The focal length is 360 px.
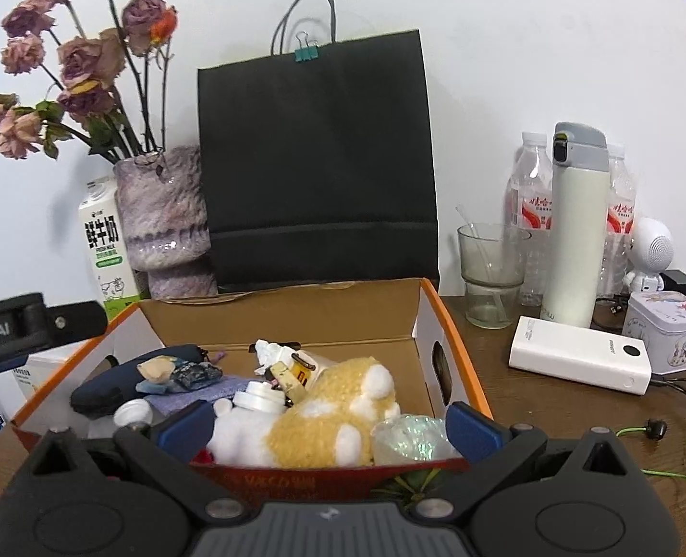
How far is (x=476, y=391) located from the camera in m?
0.182

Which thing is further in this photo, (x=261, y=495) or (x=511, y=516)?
(x=261, y=495)

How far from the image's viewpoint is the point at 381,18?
14.86 inches

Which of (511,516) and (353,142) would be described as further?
(353,142)

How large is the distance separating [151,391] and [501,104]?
19.69 inches

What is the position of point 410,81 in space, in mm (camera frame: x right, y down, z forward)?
(66, -192, 303)

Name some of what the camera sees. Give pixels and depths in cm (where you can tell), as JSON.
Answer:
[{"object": "navy pouch", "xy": [105, 391], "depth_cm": 22.0}, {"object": "yellow-and-white plush toy", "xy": [331, 419], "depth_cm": 17.8}, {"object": "orange-edged cardboard box", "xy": [456, 338], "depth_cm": 23.8}, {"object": "milk carton", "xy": [107, 251], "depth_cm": 43.9}, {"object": "white flask", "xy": [573, 227], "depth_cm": 30.0}, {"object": "glass", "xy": [492, 275]}]

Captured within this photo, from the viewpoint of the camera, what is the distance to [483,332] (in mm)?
384

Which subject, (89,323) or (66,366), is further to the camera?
(66,366)

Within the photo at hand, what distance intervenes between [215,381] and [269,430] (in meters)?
0.092

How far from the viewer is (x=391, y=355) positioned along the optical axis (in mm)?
352

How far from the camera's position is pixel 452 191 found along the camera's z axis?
0.450 metres

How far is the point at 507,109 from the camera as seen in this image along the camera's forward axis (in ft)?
1.306

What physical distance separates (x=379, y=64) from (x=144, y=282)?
43.5 cm

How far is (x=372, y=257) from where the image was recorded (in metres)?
0.377

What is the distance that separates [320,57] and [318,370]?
12.31 inches

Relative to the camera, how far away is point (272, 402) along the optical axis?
0.718 feet

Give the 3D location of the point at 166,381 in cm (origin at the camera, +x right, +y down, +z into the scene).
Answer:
(-12.7, 7.2, 22.8)
